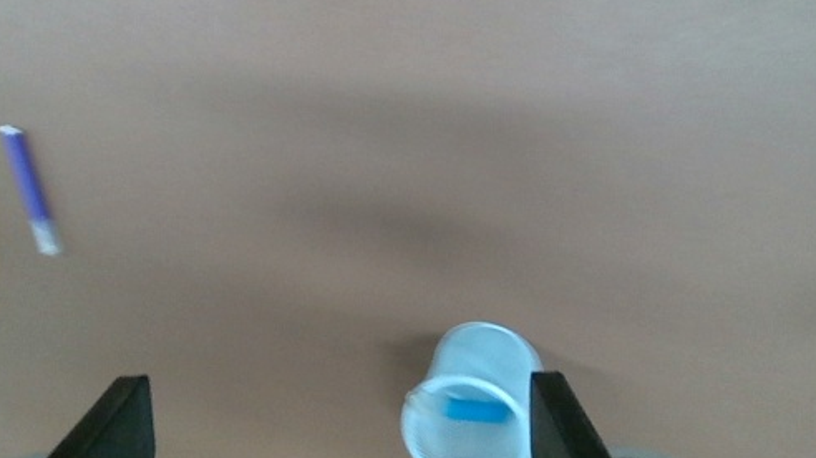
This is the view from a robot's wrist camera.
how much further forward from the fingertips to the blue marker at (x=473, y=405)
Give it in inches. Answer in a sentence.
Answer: The approach depth from the fingertips to the blue marker at (x=473, y=405) is about 11.8 inches.
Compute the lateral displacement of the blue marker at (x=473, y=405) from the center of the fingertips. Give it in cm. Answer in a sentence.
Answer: Laterally, the blue marker at (x=473, y=405) lies away from the gripper tips by 8.1 centimetres to the right.
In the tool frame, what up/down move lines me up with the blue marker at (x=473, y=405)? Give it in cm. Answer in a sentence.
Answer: In the gripper's own frame, the vertical correction needed to align with the blue marker at (x=473, y=405) is 16.9 centimetres down.
